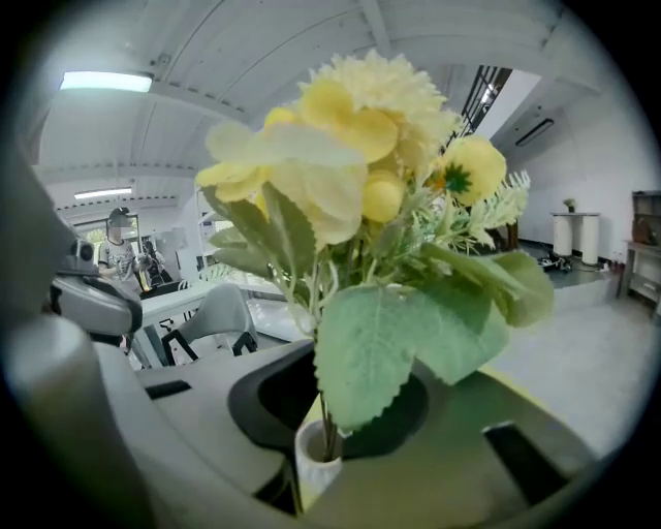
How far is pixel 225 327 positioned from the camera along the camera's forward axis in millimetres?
727

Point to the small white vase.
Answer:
(315,457)

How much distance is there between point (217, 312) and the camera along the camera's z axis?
0.737m

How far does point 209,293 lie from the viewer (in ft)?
2.519

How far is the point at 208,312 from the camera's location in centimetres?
72.8

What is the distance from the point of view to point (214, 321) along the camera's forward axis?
0.723 meters
